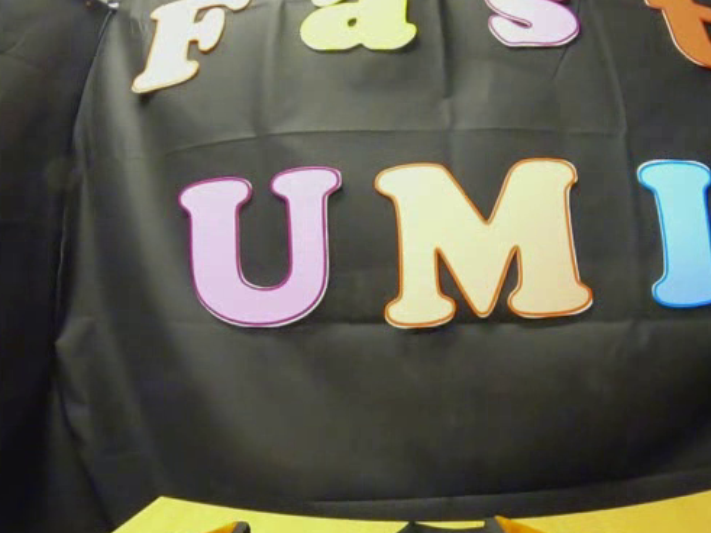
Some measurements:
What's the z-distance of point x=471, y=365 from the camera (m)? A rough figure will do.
Around 0.67 meters
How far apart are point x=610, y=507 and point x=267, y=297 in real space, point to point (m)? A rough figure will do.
Around 0.75 meters
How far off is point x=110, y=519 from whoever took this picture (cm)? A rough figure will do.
Around 81 centimeters
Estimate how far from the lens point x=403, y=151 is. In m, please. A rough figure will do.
Around 0.72 meters
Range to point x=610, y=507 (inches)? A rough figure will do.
Around 24 inches
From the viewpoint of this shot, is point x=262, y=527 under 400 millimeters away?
No
